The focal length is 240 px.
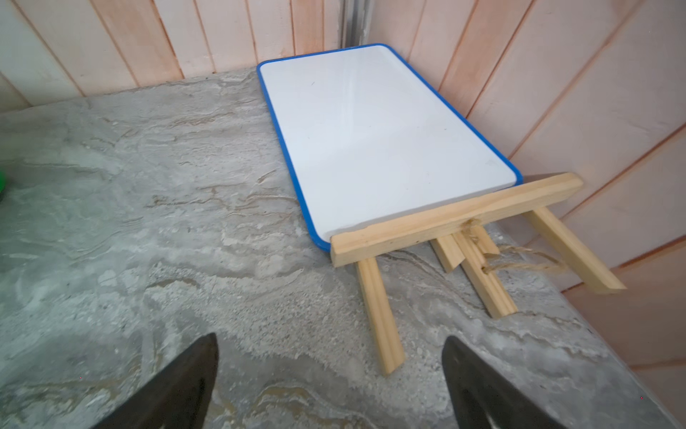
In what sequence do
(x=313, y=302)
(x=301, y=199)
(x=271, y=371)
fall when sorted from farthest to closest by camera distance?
(x=301, y=199) → (x=313, y=302) → (x=271, y=371)

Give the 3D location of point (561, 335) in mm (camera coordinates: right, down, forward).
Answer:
(166, 83, 172)

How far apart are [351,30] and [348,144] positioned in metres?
0.260

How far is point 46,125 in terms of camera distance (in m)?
0.291

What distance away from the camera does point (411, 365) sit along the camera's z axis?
16.0 cm

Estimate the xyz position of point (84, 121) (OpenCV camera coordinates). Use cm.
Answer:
(-30.5, -10.5, 29.7)

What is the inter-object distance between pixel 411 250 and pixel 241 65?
0.368 meters

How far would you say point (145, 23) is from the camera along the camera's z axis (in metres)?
0.310

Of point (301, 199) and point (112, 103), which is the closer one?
point (301, 199)

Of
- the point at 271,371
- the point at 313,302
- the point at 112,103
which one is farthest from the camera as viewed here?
the point at 112,103

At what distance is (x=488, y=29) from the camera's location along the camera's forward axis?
0.239 m

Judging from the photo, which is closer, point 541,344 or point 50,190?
point 541,344

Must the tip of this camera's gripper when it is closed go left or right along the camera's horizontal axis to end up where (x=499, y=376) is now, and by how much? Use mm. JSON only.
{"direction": "right", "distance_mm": 48}

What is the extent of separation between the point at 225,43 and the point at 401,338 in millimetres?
420

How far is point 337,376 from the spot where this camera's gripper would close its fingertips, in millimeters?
78

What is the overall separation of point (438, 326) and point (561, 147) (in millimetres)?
181

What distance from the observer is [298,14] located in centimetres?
36.6

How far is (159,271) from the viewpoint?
0.632ft

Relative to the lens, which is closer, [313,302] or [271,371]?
[271,371]

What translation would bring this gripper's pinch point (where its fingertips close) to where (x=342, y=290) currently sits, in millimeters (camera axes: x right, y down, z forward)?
(8, 7, 91)

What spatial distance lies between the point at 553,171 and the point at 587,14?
109mm

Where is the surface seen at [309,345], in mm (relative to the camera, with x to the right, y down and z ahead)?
(-15, 86, 165)

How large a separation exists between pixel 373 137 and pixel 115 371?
0.919ft

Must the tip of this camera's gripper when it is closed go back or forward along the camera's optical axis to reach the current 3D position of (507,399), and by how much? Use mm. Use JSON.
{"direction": "back", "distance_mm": 34}

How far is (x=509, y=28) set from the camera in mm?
221

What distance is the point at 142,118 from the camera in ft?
0.989

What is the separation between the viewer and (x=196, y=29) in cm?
33.2
